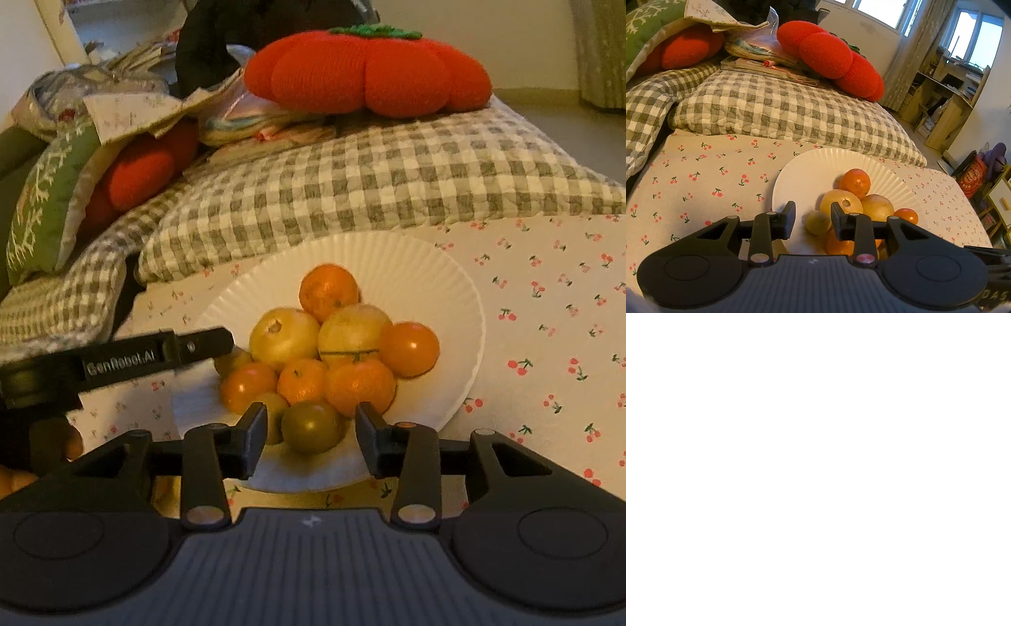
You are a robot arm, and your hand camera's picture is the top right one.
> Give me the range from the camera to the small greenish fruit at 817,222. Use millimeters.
Around 169 millimeters
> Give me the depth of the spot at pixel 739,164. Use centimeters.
Around 23.9 centimeters
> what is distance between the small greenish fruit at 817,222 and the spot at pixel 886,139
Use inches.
Around 11.2 inches
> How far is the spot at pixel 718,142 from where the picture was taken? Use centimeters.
Around 25.5 centimeters
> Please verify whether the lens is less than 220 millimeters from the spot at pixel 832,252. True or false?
True
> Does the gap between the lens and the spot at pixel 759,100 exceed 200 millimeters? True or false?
True
